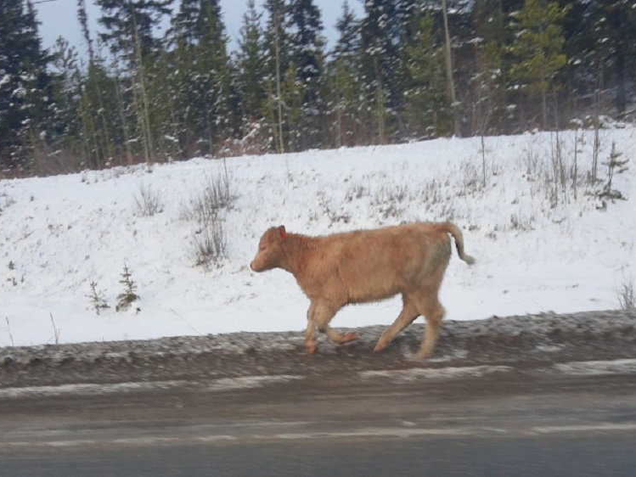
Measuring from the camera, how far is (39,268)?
1777 centimetres

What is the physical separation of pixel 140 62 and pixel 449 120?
615 inches

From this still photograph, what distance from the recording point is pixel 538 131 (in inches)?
906

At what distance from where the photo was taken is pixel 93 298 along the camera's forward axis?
15736mm

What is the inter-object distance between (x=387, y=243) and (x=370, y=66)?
41.1 metres

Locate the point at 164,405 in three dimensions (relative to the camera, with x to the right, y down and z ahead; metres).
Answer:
(-1.26, 1.36, 5.55)

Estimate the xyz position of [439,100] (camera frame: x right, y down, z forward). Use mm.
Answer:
(6233, -7088, 35247)

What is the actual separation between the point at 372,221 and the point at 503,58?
23057mm

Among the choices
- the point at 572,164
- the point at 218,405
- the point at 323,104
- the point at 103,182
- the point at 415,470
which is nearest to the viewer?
the point at 415,470

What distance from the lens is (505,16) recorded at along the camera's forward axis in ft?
124

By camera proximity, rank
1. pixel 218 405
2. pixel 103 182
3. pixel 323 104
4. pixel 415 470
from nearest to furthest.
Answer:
pixel 415 470 < pixel 218 405 < pixel 103 182 < pixel 323 104

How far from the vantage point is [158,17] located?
148 ft

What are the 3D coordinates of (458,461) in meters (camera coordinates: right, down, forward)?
(0.85, 1.35, 4.15)

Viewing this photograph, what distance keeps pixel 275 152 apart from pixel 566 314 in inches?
878

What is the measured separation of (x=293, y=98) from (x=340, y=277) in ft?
113

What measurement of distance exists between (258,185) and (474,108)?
11.0 metres

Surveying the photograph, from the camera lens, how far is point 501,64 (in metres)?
35.6

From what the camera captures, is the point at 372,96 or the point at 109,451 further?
the point at 372,96

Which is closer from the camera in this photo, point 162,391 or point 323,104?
point 162,391

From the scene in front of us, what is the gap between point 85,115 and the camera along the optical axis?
43.2m

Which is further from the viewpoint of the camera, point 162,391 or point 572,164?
point 572,164

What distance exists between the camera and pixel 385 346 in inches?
266

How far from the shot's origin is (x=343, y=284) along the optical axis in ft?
21.9
